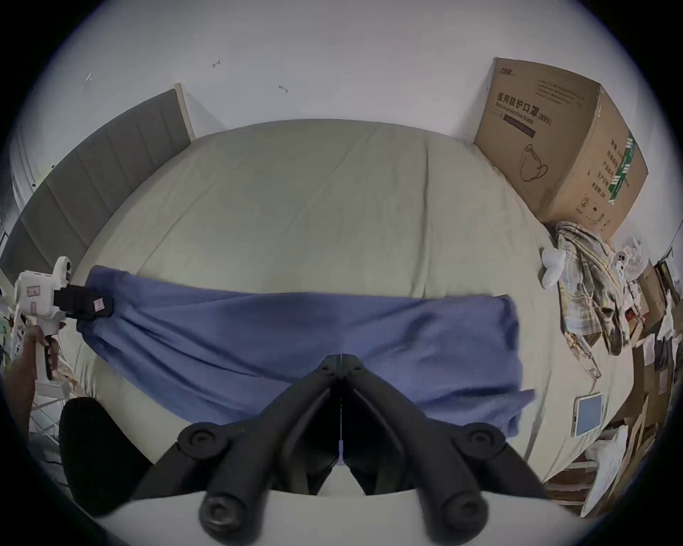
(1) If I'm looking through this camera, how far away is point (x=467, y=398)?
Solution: about 0.172 meters
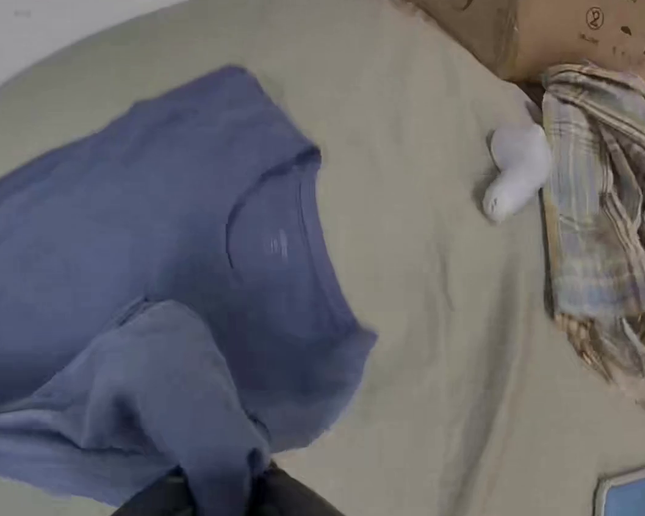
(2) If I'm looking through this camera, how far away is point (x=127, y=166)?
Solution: about 0.337 meters
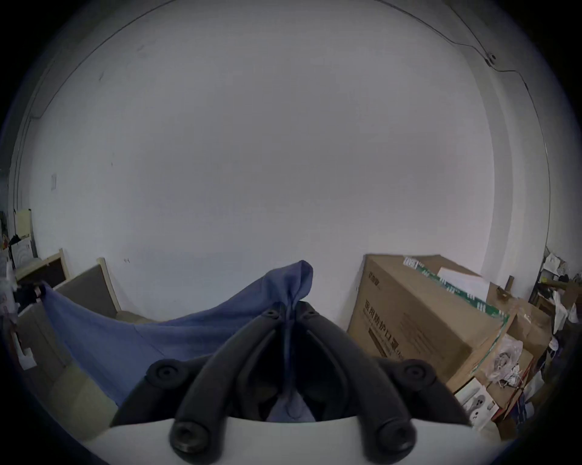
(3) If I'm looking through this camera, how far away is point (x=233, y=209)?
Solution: about 0.654 meters
